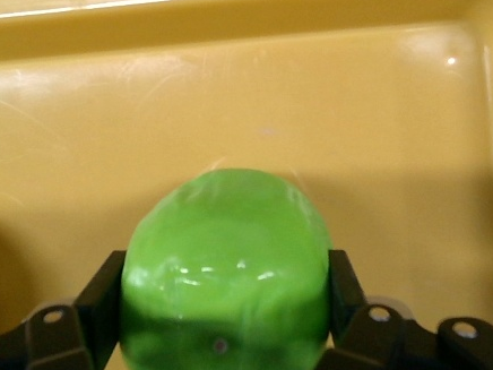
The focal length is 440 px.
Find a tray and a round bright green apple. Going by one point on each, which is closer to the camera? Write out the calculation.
Tray: at (409, 84), depth ≈ 19.3 cm
Round bright green apple: at (226, 270), depth ≈ 12.0 cm
Depths: 12.0 < 19.3
Answer: round bright green apple
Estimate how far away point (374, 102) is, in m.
0.19
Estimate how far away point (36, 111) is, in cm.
19.8
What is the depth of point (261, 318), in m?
0.12
